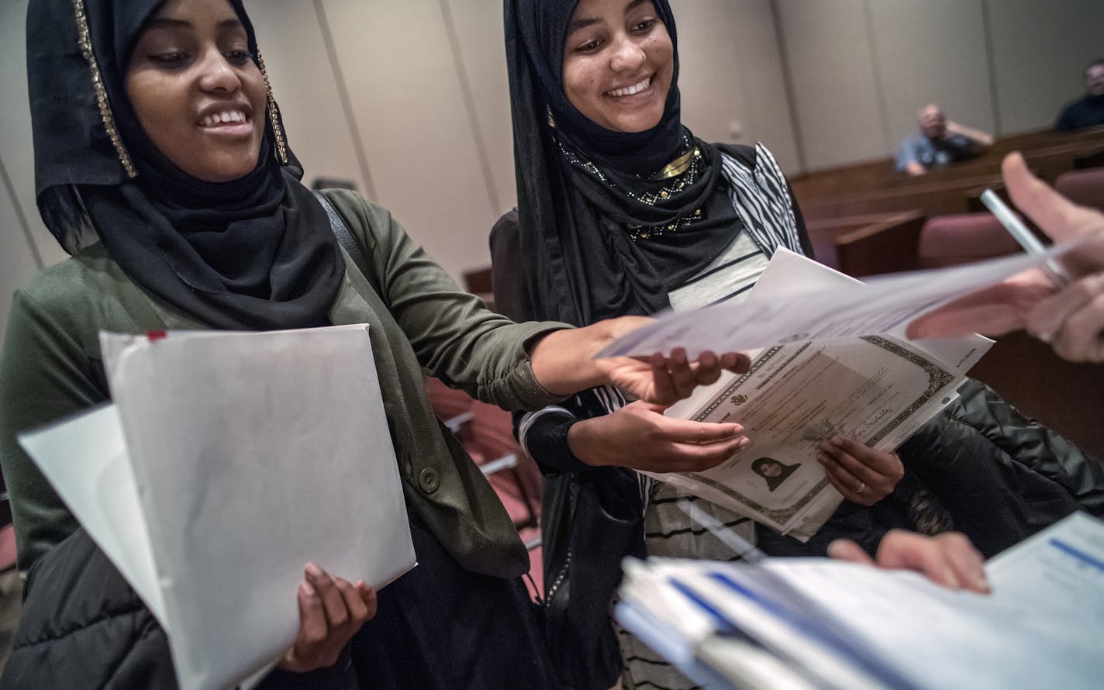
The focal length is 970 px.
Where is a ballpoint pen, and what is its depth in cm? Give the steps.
Position in the image: (1023, 236)
Endpoints: (984, 191), (1067, 284)
Span in the image = √((1067 - 984)² + (284 - 191)²) = 125 px
True span ≈ 7.2 cm
Depth = focal length · true span / span in the image = 970 · 7.2 / 125 = 55.9 cm
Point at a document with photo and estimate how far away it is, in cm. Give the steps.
Position in the image: (815, 408)
Endpoints: (692, 491), (977, 336)
Span in the image = √((977 - 692)² + (491 - 336)²) = 324 px
True span ≈ 24.6 cm
Depth = focal length · true span / span in the image = 970 · 24.6 / 324 = 73.6 cm
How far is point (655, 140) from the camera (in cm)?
90.4
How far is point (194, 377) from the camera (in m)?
0.54
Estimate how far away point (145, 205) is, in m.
0.66
